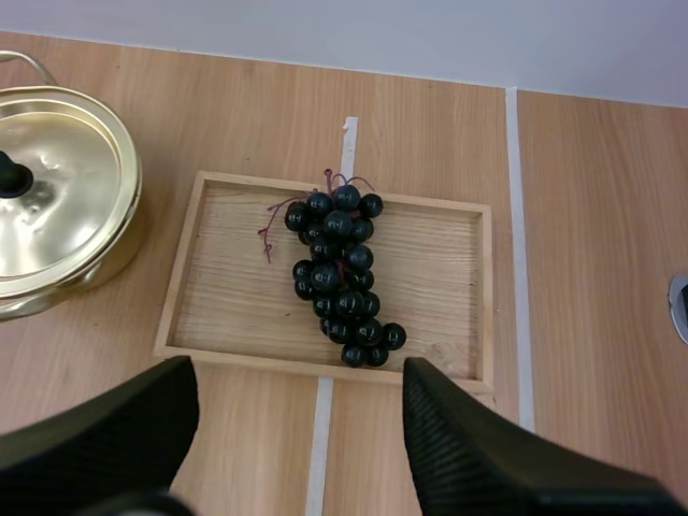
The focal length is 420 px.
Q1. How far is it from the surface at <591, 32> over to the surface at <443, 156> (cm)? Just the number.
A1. 16.4

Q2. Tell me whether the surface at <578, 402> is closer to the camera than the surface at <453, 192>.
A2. yes

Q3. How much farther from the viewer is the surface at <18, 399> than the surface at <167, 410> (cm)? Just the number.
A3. 21.6

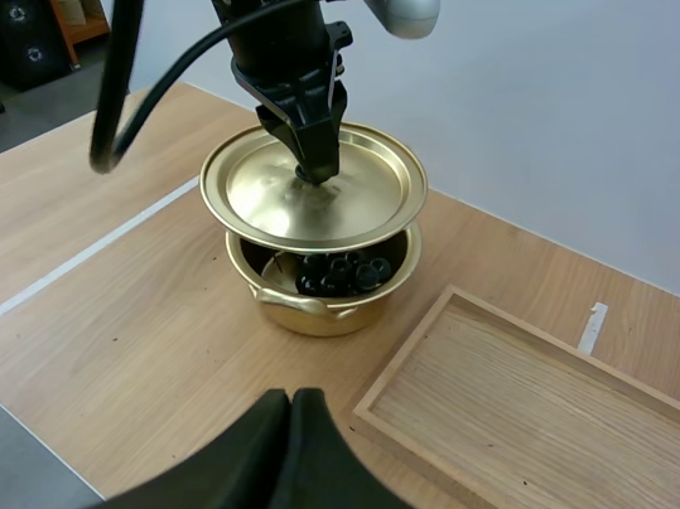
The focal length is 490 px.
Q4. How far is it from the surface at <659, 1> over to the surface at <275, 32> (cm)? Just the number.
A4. 29.3

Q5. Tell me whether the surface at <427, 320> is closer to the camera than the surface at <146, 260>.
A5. yes

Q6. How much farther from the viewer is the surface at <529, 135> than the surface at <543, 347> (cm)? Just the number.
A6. 7.0

